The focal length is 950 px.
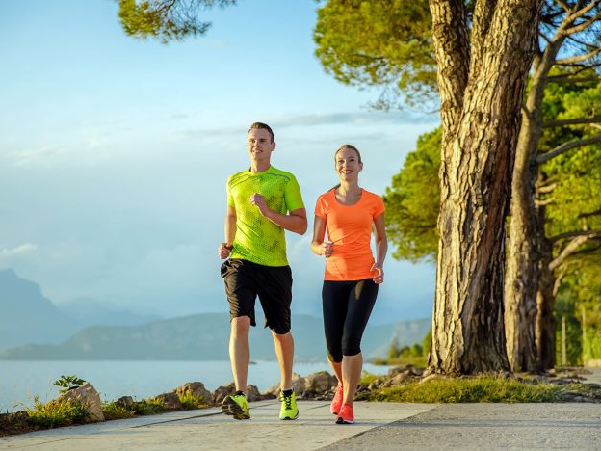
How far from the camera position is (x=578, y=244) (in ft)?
80.5

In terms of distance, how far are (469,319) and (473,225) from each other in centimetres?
107

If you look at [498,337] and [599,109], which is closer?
[498,337]

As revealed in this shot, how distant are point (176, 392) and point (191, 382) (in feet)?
0.80

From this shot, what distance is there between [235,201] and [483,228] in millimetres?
4800

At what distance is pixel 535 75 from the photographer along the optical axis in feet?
58.4

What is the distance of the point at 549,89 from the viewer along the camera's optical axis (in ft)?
83.5

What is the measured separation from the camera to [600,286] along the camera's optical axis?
41.7 metres

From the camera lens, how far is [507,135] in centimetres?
1088

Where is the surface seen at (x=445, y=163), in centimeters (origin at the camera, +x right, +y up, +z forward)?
(171, 73, 1117)

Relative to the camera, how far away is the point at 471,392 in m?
9.17

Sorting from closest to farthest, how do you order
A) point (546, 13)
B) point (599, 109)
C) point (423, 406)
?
point (423, 406) < point (546, 13) < point (599, 109)

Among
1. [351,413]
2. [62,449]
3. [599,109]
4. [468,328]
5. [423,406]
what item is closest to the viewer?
[62,449]

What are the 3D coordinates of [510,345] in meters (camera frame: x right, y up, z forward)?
(3.93, -2.24, 17.72)

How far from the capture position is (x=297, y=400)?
9453mm

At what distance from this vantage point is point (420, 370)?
12095 mm

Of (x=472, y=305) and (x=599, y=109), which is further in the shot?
(x=599, y=109)

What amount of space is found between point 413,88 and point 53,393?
14547 millimetres

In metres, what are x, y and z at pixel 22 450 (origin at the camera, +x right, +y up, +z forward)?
(-1.54, -1.25, 5.26)

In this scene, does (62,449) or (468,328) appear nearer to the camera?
(62,449)

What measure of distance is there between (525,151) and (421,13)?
10.6 feet

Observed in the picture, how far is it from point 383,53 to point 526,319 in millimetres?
5767

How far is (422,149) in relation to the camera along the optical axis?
86.7ft
